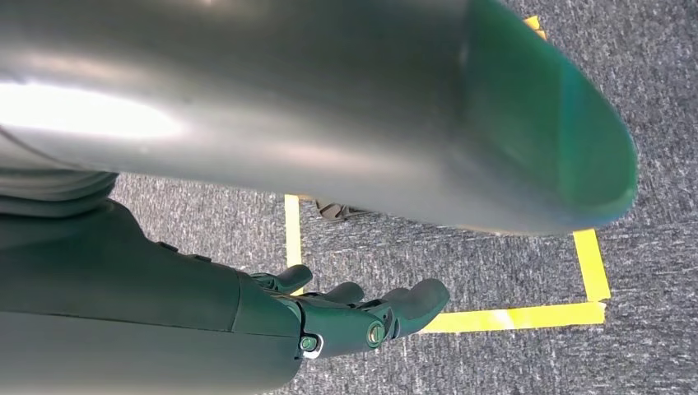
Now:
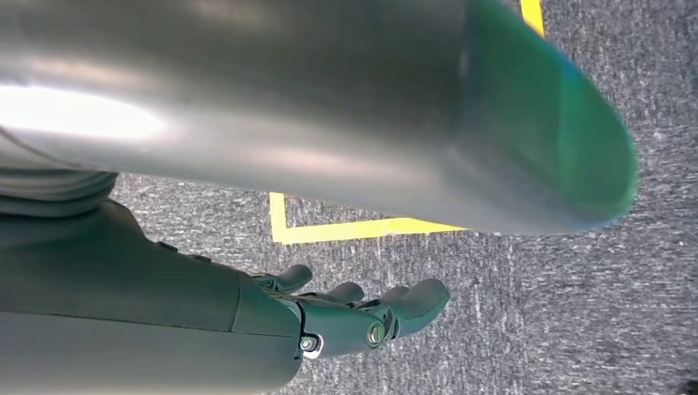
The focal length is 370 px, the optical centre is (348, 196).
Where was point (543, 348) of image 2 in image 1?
out of view
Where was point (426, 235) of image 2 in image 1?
[457, 335]
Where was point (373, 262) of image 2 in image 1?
[399, 363]
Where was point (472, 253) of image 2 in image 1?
[509, 358]
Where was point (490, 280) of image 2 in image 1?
[532, 390]
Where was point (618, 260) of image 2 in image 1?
[685, 373]
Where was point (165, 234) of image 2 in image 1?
hidden
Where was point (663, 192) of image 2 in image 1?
out of view
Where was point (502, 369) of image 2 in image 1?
out of view
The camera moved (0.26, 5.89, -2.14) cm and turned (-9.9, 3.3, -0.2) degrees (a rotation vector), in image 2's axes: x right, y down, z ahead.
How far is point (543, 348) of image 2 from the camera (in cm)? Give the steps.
Same point in image 1: out of view, so can't triangulate
Depth by eye ≈ 67.8 cm
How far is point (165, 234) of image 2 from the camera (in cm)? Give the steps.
Same point in image 1: hidden, so can't triangulate
Depth by eye ≈ 92.7 cm
